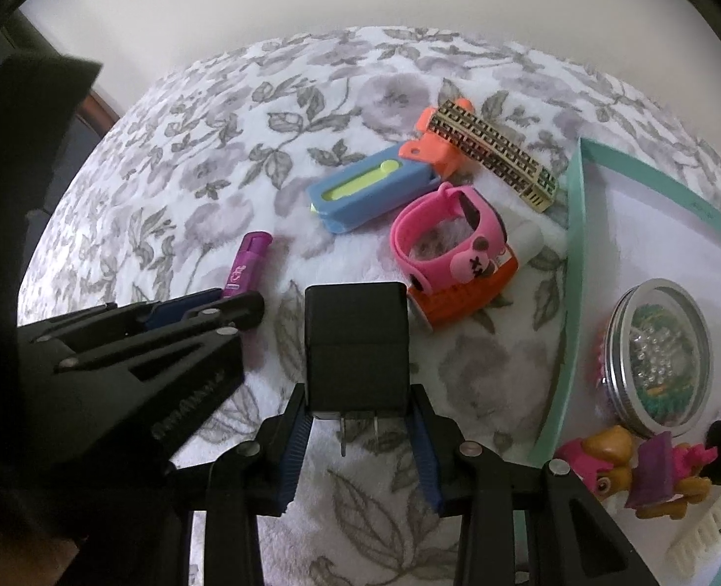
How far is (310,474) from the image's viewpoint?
0.406ft

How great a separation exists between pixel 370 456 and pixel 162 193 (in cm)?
28.7

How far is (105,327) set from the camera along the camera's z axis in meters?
0.10

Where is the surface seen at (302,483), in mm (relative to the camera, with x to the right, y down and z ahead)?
(-28, 90, 123)

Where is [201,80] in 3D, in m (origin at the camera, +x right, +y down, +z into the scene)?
(-0.255, -0.354, 0.355)

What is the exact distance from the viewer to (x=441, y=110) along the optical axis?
0.14 m

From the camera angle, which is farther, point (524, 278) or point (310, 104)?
point (310, 104)

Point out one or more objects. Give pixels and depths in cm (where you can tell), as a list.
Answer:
- clear lid (658, 354)
- orange block (463, 297): 11.9 cm
- black plug block (356, 347): 10.9 cm
- pink toy watch (449, 238)
- yellow strip (355, 185): 15.8 cm
- small toy puppy (616, 472)

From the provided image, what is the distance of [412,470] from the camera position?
4.55 inches

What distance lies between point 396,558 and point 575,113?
312mm

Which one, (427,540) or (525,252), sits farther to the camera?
(525,252)

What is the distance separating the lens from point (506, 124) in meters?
0.17

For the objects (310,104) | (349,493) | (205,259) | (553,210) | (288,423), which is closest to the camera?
(288,423)

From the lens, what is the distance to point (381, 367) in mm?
107

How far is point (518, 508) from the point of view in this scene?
0.06m

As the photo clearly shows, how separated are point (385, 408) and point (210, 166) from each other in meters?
0.24

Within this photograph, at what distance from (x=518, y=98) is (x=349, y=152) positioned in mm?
137

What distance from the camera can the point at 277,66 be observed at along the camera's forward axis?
287 mm
